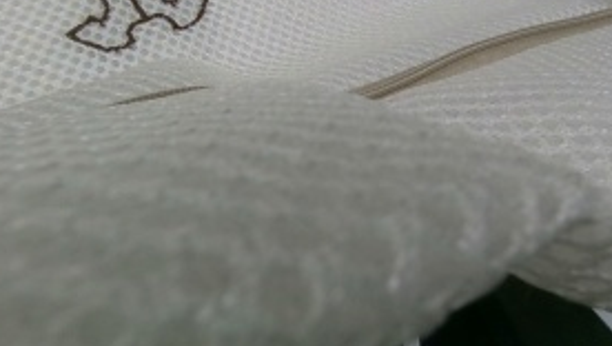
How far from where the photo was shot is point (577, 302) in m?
0.07

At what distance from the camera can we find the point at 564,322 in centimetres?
6.2

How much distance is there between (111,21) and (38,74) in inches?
0.93

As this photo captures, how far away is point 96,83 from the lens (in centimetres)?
12.4

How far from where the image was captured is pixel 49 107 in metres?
0.11

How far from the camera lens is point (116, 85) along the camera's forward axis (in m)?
0.12

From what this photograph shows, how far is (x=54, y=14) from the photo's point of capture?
12.7 centimetres

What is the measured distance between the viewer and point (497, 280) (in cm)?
7.0

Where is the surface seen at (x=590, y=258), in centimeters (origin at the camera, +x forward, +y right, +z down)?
(6.8, 4.3, 1.3)

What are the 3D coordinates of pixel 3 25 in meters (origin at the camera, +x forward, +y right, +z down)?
(0.122, -0.072, -0.036)

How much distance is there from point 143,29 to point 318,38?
51mm

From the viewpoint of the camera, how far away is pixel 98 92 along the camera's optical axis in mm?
119

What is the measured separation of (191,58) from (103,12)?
2.5 centimetres

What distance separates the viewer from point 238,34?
0.14 metres

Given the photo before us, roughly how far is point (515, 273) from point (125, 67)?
0.352 feet

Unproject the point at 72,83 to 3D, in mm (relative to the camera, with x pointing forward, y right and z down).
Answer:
(123, -57, -22)
